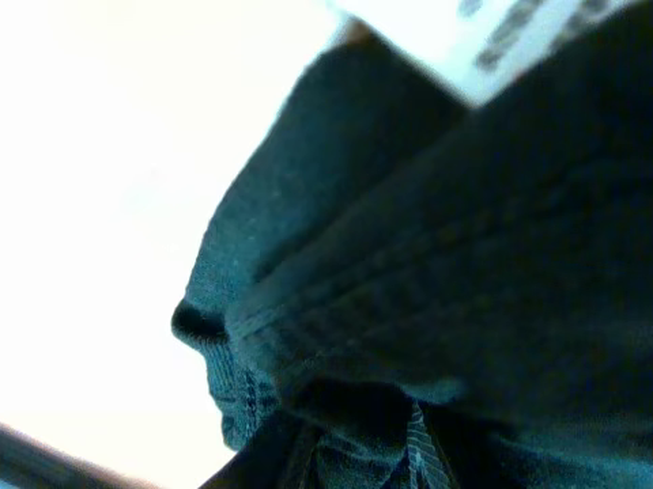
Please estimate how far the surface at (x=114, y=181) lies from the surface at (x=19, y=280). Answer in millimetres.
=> 58
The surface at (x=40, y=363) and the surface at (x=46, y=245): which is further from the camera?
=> surface at (x=40, y=363)
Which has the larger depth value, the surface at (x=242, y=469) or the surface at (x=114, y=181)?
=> surface at (x=114, y=181)
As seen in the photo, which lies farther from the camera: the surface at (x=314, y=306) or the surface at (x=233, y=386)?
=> surface at (x=233, y=386)
